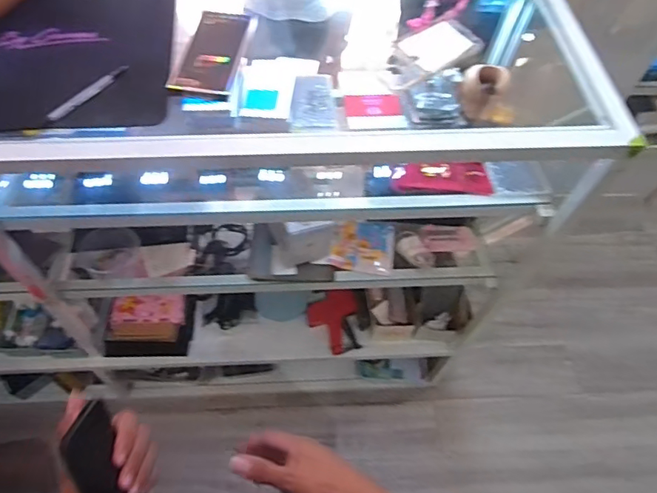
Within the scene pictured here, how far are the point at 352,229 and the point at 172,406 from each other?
32.53 inches

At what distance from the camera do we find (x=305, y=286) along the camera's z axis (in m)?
1.068

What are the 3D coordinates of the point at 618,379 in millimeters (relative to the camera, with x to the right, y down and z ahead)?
(870, 398, 1615)

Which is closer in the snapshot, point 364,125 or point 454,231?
point 364,125

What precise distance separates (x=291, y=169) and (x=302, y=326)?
407 mm

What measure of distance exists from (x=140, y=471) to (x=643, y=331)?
6.446ft

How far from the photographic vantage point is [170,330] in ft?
4.091

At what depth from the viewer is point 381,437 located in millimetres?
1531

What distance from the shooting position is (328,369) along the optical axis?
153.5 centimetres

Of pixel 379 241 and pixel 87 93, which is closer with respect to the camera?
pixel 87 93

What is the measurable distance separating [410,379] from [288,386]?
360 mm

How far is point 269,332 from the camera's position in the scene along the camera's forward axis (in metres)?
1.305

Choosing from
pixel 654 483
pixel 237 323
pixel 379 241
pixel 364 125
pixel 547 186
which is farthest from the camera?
pixel 654 483

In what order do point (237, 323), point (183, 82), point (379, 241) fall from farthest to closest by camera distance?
1. point (237, 323)
2. point (379, 241)
3. point (183, 82)

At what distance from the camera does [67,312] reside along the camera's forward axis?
1.082 m

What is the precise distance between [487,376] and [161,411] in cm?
97.1

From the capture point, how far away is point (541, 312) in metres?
1.714

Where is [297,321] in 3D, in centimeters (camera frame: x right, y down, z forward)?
(-8.5, 19.0, 130.2)

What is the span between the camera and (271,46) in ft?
4.564

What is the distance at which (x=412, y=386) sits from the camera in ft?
4.995

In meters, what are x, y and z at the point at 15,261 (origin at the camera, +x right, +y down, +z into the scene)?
(-0.533, 0.026, 0.831)

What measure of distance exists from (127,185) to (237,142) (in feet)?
2.110

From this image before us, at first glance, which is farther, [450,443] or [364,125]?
[450,443]
